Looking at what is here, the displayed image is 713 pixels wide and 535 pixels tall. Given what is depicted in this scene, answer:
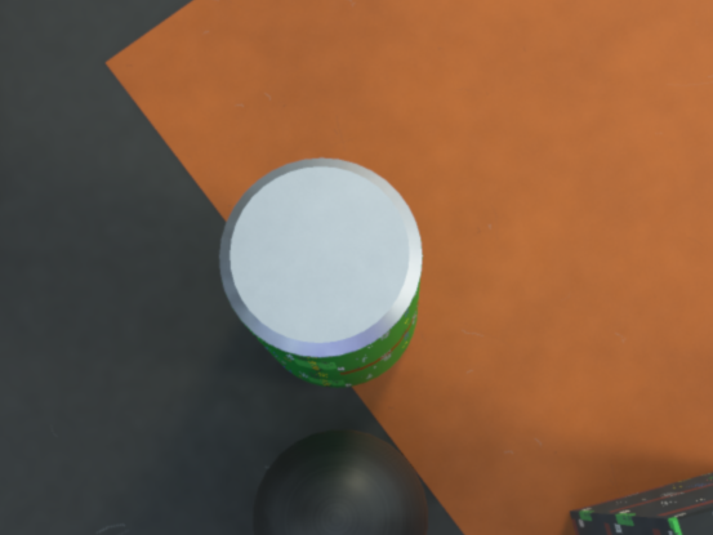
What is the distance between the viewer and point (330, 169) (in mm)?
408

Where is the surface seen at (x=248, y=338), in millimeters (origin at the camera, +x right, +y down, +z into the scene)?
(-45, 30, 522)

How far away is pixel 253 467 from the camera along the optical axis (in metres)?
0.512

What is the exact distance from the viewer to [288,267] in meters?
0.402

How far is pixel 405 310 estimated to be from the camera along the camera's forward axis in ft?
1.320

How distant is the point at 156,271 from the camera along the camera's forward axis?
529mm

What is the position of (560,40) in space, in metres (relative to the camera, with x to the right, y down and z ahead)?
(0.089, -0.099, 0.541)

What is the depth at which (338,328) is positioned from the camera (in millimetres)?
398

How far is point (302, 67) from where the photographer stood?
1.780ft

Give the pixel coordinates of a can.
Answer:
(325, 270)

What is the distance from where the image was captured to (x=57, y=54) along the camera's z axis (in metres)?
0.548

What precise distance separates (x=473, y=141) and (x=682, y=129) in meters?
0.090
